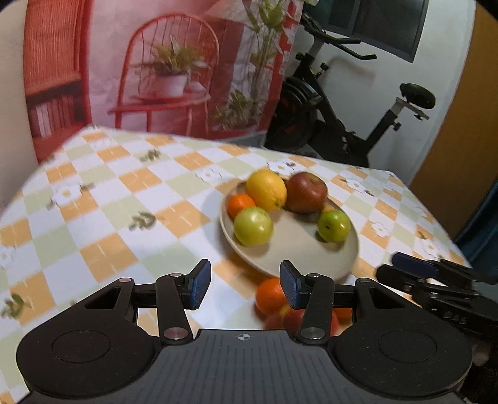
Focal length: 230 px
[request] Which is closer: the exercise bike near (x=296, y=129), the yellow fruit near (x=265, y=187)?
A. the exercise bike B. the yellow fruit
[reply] B
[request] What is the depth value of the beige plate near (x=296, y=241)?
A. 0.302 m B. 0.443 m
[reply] A
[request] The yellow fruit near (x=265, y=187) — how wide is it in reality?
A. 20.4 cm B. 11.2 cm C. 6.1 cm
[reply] C
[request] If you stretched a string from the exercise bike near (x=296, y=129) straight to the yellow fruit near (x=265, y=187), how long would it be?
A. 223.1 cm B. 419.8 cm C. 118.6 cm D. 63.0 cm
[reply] C
